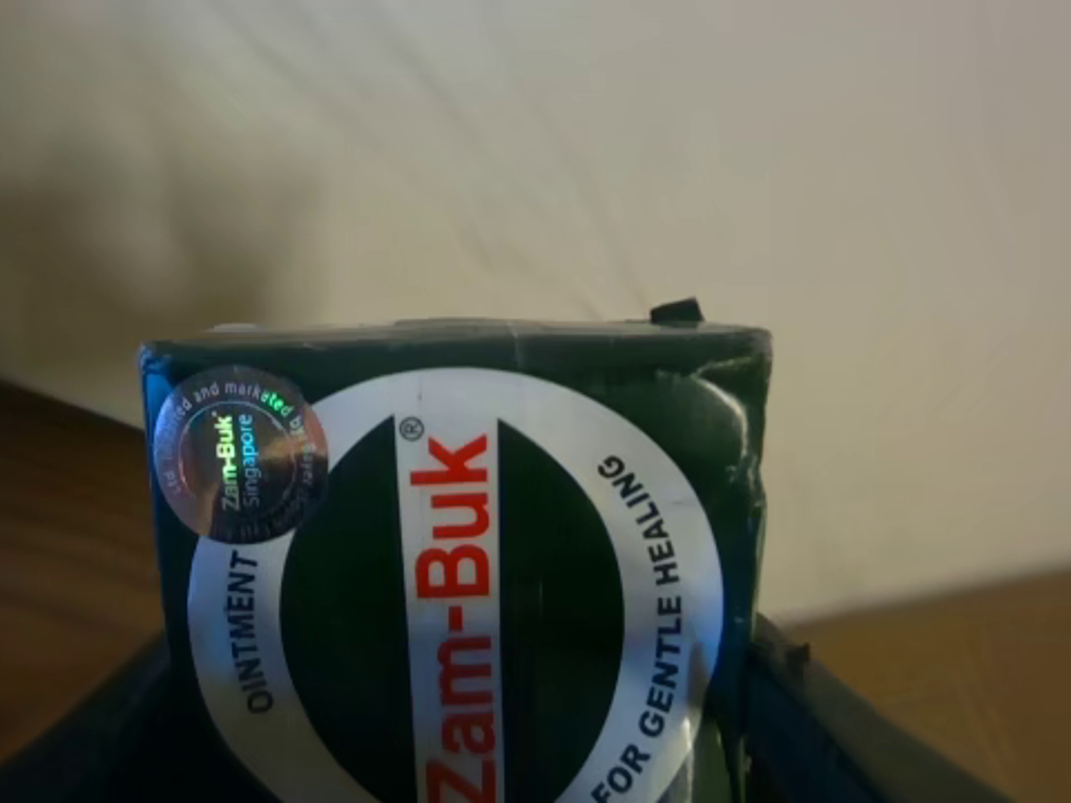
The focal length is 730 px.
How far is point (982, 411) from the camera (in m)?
0.30
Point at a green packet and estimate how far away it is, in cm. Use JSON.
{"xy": [458, 491], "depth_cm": 7.0}
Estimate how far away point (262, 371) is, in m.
0.07
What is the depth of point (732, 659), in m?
0.07
